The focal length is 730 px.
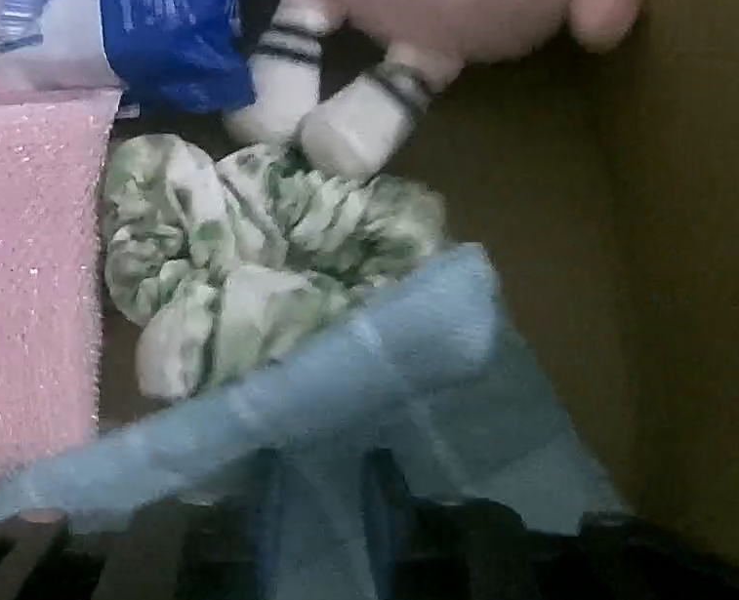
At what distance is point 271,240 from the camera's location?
159mm

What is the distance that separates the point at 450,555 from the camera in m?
0.09

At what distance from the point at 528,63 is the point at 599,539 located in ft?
0.46

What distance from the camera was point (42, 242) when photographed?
13.9 cm

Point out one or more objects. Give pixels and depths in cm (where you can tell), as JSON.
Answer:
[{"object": "light blue cloth", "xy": [396, 344], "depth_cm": 12.2}, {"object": "green-and-white scrunchie", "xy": [260, 257], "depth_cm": 15.7}, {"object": "open cardboard box", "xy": [738, 179]}]

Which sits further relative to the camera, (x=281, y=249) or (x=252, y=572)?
(x=281, y=249)

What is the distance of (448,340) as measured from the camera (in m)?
0.12

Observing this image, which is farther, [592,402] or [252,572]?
[592,402]

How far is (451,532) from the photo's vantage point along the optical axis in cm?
9.3

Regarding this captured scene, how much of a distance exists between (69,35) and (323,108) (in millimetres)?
61

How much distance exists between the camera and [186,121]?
17.8 cm

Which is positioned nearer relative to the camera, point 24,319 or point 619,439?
point 24,319

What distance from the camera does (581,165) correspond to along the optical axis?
0.604 feet

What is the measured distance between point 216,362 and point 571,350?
0.08 meters

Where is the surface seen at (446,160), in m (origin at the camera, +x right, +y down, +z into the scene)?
(0.019, -0.035, 0.179)

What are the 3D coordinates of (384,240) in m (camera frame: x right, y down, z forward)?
(0.003, -0.013, 0.160)

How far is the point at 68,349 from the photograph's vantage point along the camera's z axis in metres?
0.14

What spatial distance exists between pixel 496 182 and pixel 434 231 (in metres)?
0.03
